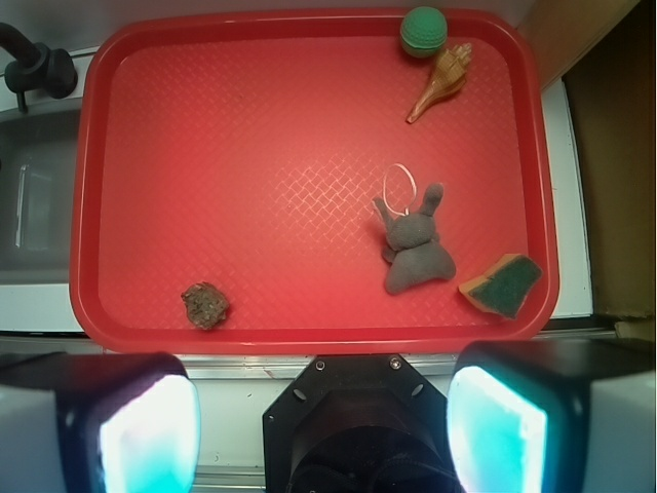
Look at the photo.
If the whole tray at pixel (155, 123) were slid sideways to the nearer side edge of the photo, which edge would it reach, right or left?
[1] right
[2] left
2
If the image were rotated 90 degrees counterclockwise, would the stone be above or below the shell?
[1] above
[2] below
2
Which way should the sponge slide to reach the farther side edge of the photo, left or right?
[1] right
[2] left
2
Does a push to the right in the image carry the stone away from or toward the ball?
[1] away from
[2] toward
2
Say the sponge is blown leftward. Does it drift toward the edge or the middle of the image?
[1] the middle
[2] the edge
1
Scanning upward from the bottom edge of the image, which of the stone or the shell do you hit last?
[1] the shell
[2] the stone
1
